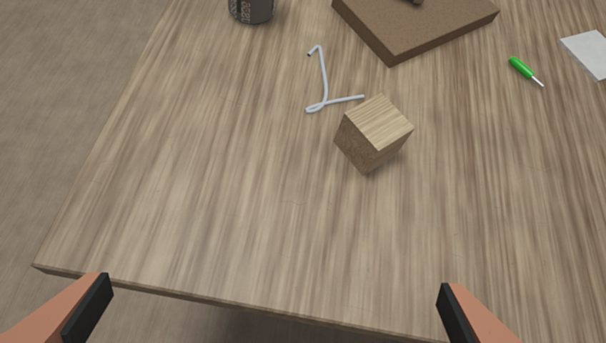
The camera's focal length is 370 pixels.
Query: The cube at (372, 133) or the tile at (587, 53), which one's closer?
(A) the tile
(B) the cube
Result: (B)
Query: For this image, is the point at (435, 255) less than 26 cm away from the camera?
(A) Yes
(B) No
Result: (B)
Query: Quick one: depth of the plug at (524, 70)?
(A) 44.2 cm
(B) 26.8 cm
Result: (A)
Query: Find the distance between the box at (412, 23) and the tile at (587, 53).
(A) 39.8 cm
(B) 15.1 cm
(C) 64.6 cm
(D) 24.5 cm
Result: (D)
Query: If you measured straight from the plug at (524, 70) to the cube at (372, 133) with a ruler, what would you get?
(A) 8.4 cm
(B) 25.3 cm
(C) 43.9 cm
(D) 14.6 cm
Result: (B)
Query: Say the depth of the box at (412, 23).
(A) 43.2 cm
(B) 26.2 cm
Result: (A)
